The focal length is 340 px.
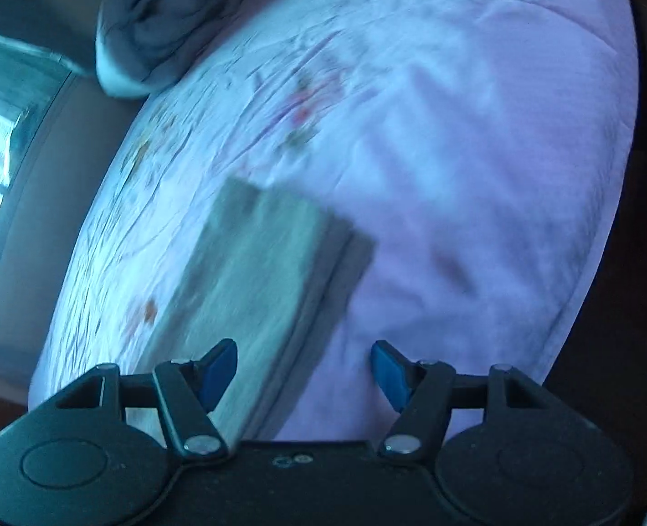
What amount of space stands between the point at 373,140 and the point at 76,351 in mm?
671

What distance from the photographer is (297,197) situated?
217 millimetres

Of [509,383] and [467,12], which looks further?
[467,12]

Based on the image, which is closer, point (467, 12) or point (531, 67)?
point (531, 67)

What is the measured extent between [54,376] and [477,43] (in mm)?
1097

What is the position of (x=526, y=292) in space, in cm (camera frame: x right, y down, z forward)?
(8.6, 1.2, 12.5)

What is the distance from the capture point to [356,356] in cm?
16.2

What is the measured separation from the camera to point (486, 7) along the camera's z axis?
17.2 centimetres

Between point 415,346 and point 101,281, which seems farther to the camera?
point 101,281

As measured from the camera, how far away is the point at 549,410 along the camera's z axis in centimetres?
6.0

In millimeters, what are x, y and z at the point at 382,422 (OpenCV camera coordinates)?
(28, 74, 145)

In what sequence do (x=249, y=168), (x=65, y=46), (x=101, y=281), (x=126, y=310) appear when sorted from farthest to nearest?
(x=65, y=46) → (x=101, y=281) → (x=126, y=310) → (x=249, y=168)

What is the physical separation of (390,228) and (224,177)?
0.199 meters

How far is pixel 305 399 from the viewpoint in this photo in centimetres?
16.8

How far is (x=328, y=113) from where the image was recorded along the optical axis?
0.801 feet

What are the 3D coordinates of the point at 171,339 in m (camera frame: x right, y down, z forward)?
(-0.122, 0.062, 0.251)

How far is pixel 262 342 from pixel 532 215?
154mm

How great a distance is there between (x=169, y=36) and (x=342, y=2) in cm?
61.6

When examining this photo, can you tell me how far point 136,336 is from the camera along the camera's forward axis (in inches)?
12.92

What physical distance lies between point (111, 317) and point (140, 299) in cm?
12.4

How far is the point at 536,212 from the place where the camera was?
0.427ft

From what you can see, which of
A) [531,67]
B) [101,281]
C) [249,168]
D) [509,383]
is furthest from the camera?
[101,281]

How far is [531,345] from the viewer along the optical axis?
11.8 cm
